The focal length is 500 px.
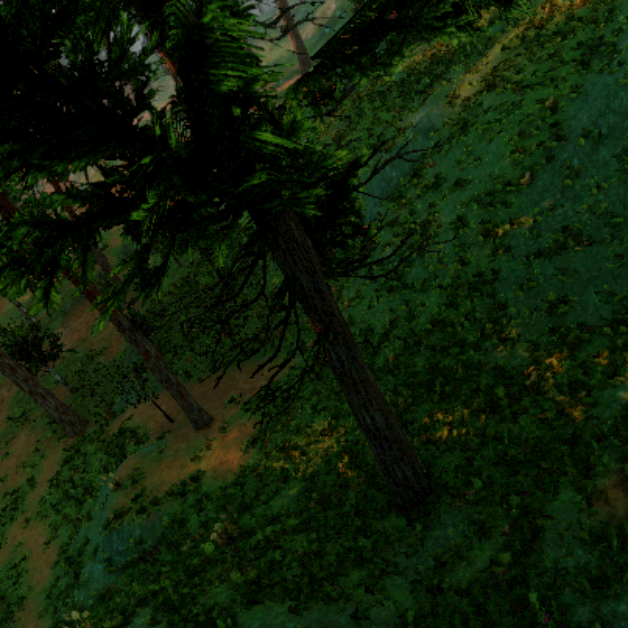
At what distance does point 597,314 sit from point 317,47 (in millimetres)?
60686

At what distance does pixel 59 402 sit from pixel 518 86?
1088 inches

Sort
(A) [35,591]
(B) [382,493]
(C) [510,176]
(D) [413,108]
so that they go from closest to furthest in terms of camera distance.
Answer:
(B) [382,493], (C) [510,176], (A) [35,591], (D) [413,108]

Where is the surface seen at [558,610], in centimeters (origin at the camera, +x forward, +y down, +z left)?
(684, 465, -383)

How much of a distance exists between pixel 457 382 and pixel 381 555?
5.61m

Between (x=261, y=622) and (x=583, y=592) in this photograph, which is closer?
(x=583, y=592)

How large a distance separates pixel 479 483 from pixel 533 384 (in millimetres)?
3157

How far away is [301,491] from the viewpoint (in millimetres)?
14734

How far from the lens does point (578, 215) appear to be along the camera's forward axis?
536 inches

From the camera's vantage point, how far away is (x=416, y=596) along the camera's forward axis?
863 cm

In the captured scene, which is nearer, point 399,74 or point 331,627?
point 331,627

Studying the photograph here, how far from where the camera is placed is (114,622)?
416 inches

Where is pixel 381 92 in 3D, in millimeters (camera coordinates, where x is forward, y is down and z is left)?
(31521, -12984, -4278)

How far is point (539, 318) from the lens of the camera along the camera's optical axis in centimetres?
1296

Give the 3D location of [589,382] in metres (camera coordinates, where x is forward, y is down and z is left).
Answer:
(10.71, 1.60, -6.44)

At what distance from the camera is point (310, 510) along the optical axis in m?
13.6

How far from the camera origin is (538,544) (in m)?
8.27

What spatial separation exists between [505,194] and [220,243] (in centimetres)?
1207

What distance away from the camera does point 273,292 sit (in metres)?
27.7

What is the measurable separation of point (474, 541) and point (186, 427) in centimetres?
1585

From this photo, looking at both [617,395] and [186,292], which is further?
[186,292]

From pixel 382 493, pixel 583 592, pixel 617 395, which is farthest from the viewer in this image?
pixel 382 493

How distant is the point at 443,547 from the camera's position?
9611mm
